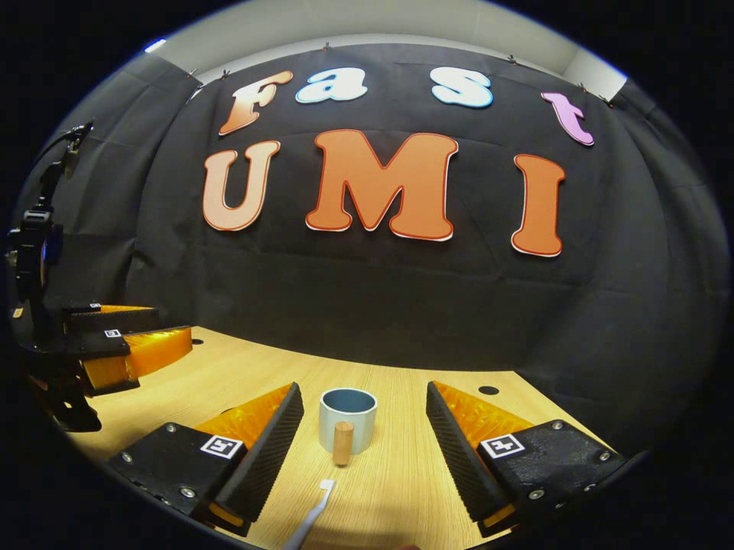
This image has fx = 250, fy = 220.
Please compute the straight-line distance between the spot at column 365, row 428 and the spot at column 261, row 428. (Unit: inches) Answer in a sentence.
The 3D distance between the spot at column 365, row 428 and the spot at column 261, row 428 comes to 8.1 inches.
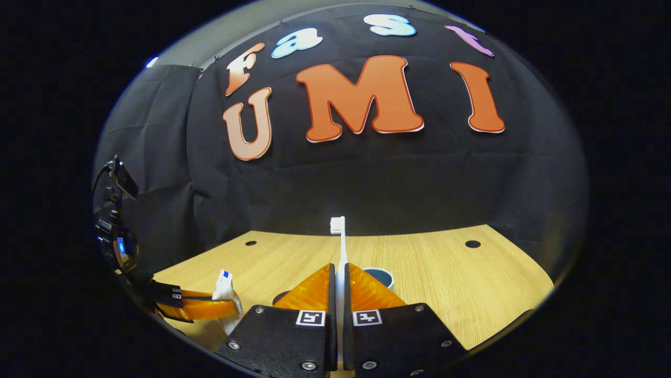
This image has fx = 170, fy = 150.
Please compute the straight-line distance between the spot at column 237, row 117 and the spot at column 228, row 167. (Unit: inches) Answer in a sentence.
The 3D distance between the spot at column 237, row 117 and the spot at column 228, row 167 comes to 9.3 inches.
